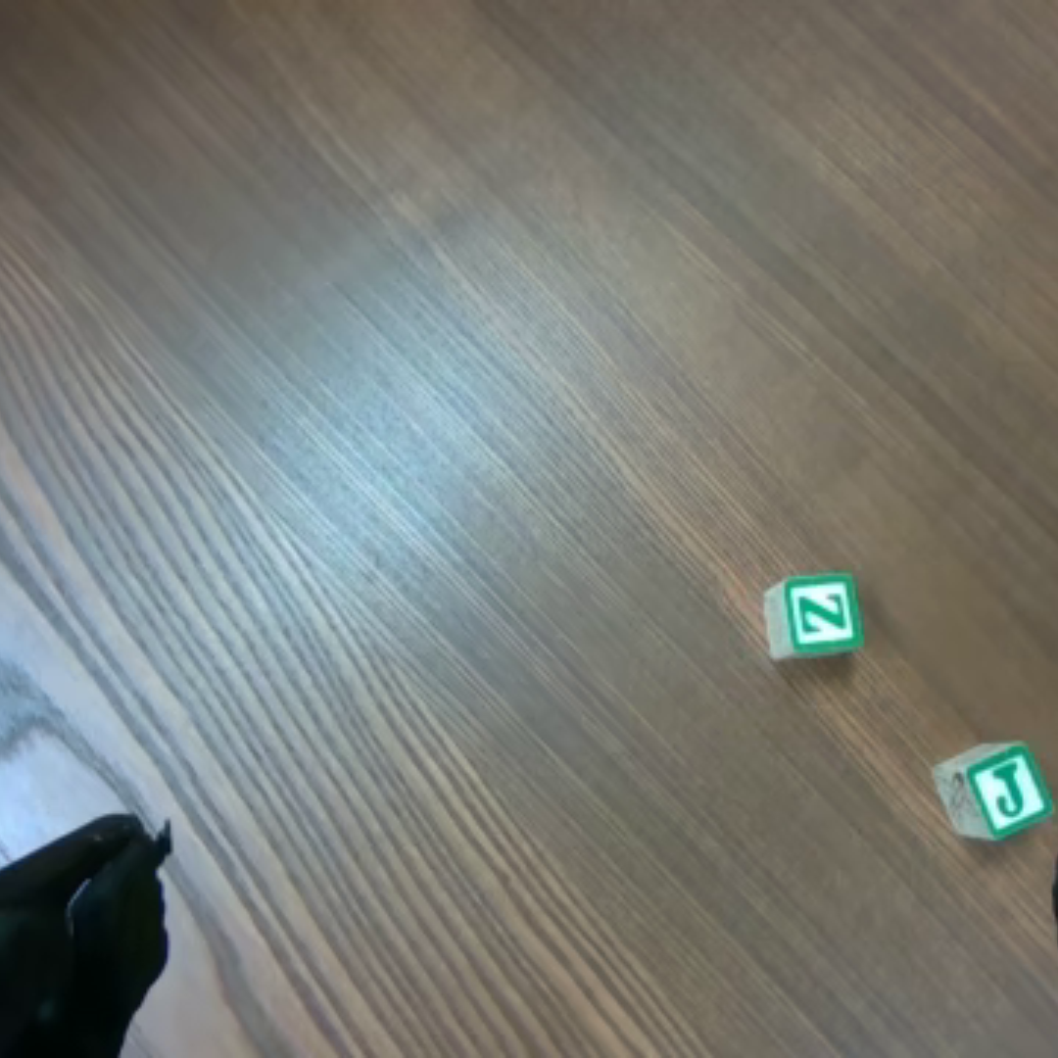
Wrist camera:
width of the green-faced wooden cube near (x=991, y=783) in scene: 1.6 inches.
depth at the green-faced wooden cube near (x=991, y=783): 14.8 inches.
